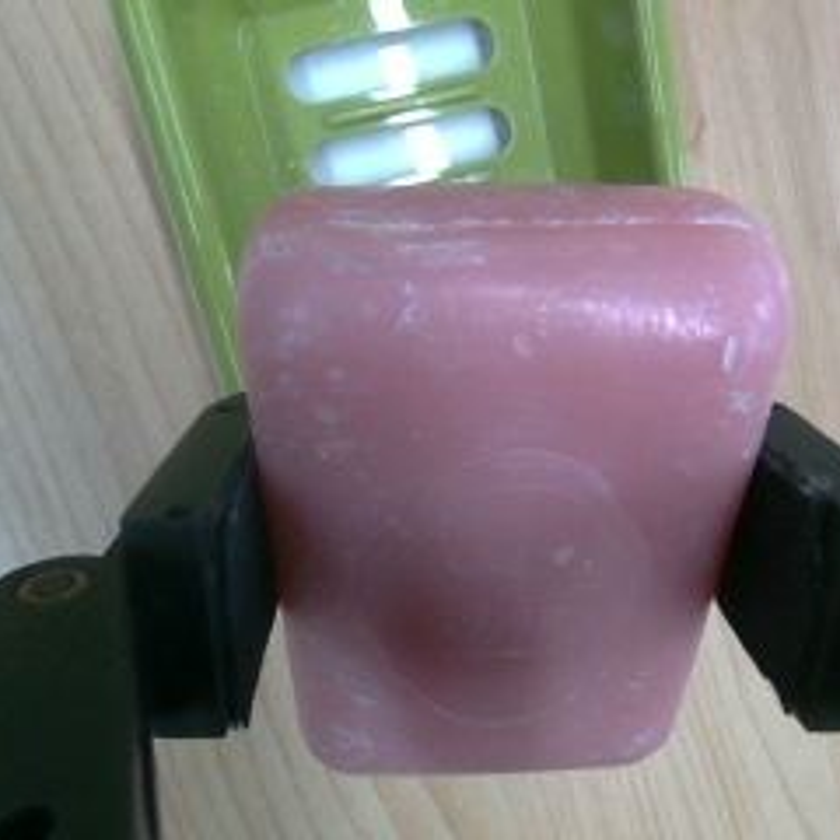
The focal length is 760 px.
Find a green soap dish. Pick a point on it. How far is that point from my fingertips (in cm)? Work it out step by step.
Where the fingertips would meet: at (506, 463), depth ≈ 11.2 cm
Green soap dish: at (302, 96), depth ≈ 14.7 cm
Ahead = object depth - fingertip depth = 14.7 - 11.2 = 3.5 cm
Right of the fingertips ≈ -3.7 cm
Down from the fingertips ≈ -6.9 cm
Distance = √(ahead² + right² + down²) = √(3.5² + (-3.7)² + (-6.9)²) = 8.6 cm
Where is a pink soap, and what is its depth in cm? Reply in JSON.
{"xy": [516, 341], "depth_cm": 6.5}
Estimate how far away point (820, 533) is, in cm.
7.2
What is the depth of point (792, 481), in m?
0.075
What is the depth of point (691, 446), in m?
0.071
